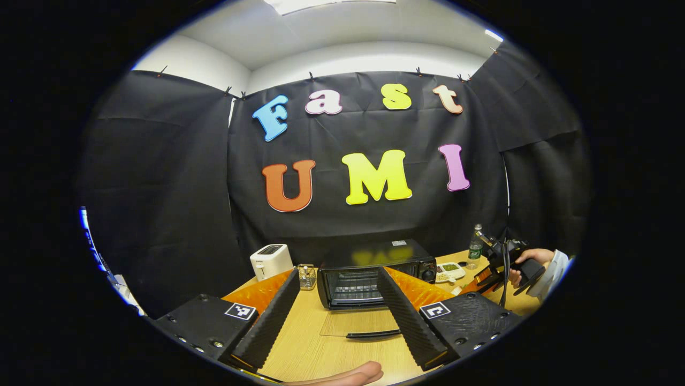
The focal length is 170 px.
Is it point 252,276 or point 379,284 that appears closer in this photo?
point 379,284

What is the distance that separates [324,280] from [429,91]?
1.267 metres

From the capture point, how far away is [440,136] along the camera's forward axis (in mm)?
790

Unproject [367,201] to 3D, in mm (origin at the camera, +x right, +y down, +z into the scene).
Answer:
(133, 28, 817)

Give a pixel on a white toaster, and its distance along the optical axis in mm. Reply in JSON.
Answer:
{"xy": [271, 261], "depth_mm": 563}

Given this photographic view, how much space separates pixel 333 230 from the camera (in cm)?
81.5

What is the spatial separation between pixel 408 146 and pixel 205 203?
3.680 ft

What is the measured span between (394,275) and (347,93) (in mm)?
1095

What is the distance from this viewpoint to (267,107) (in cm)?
89.3

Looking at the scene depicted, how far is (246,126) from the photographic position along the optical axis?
2.921 ft

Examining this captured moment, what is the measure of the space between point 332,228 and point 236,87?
1.390m

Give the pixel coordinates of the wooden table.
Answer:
(321, 348)

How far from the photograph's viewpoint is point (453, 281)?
0.434 metres

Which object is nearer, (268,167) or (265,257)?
(265,257)

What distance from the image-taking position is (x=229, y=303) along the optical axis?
0.207ft

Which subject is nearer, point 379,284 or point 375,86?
point 379,284

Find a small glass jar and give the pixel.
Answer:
(306,276)

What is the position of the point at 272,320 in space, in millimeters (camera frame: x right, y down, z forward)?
(-39, 80, 68)

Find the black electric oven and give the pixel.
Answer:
[374, 268]

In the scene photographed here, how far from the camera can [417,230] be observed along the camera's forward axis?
77.2 centimetres

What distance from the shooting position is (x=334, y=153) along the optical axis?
33.61 inches
